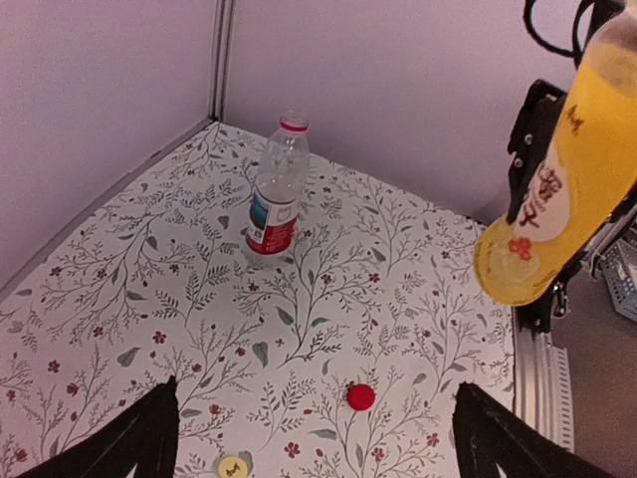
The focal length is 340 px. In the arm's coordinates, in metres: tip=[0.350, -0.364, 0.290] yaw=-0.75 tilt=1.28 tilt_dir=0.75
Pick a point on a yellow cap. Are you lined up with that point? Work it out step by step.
Yellow cap: at (233, 465)
Spot straight below the gripper: below the picture
Gap right in the picture: about -0.023 m
Gap up in the picture: about 0.016 m
Picture right, in the arm's axes = (cos(yaw), sin(yaw)) = (cos(-0.75), sin(-0.75)) = (0.732, -0.682)
Picture up, in the arm's axes = (-sin(yaw), cos(yaw)) = (0.682, 0.732)
Move = gap right * picture right + gap up * picture up = -0.023 * (0.732, -0.682) + 0.016 * (0.682, 0.732) = (-0.006, 0.027) m
Target = tip + move = (0.350, -0.364) + (-0.006, 0.027) = (0.344, -0.337) m
Length of the move = sqrt((-0.006)^2 + 0.027^2) = 0.028 m
Lined up (within 0.02 m)? 0.028 >= 0.02, so no
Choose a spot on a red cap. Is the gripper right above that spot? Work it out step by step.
Red cap: at (360, 396)
Spot straight below the gripper: below the picture
Gap right in the picture: about 0.112 m
Gap up in the picture: about 0.106 m
Picture right, in the arm's axes = (cos(yaw), sin(yaw)) = (cos(-0.75), sin(-0.75)) = (0.732, -0.682)
Picture up, in the arm's axes = (-sin(yaw), cos(yaw)) = (0.682, 0.732)
Move = gap right * picture right + gap up * picture up = 0.112 * (0.732, -0.682) + 0.106 * (0.682, 0.732) = (0.154, 0.001) m
Target = tip + move = (0.350, -0.364) + (0.154, 0.001) = (0.504, -0.363) m
Length of the move = sqrt(0.154^2 + 0.001^2) = 0.154 m
Lined up (within 0.02 m)? 0.154 >= 0.02, so no
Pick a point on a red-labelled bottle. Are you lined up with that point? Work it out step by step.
Red-labelled bottle: at (274, 194)
Spot straight below the gripper: below the picture
Gap right in the picture: about -0.019 m
Gap up in the picture: about 0.280 m
Picture right, in the arm's axes = (cos(yaw), sin(yaw)) = (cos(-0.75), sin(-0.75)) = (0.732, -0.682)
Picture up, in the arm's axes = (-sin(yaw), cos(yaw)) = (0.682, 0.732)
Move = gap right * picture right + gap up * picture up = -0.019 * (0.732, -0.682) + 0.280 * (0.682, 0.732) = (0.177, 0.218) m
Target = tip + move = (0.350, -0.364) + (0.177, 0.218) = (0.527, -0.146) m
Length of the move = sqrt(0.177^2 + 0.218^2) = 0.281 m
Lined up (within 0.02 m)? 0.281 >= 0.02, so no
